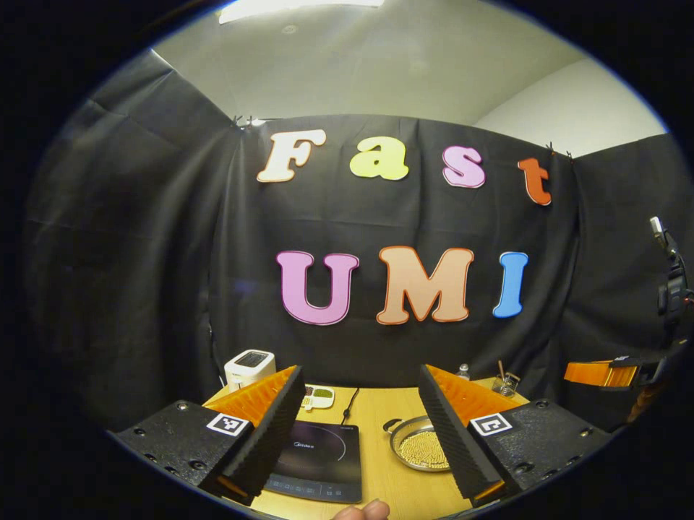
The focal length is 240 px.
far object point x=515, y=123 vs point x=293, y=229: point x=515, y=123
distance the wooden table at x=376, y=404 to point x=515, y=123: 76.5 inches
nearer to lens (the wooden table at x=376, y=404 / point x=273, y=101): the wooden table at x=376, y=404
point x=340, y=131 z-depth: 32.8 inches
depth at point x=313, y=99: 54.0 inches
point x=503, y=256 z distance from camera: 27.9 inches
